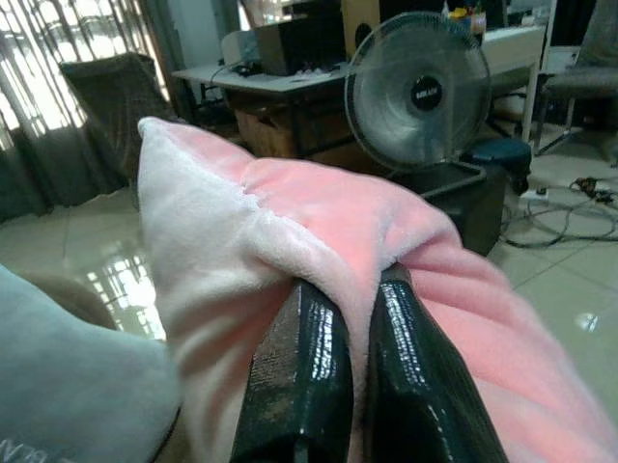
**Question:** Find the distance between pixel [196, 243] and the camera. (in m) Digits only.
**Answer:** 0.136

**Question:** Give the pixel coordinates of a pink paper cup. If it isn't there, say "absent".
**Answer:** absent

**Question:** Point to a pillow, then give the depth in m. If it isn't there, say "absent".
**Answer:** [319, 242], 0.081 meters

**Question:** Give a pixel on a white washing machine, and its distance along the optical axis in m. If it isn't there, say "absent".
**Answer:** absent

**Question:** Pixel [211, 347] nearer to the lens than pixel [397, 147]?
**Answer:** Yes.

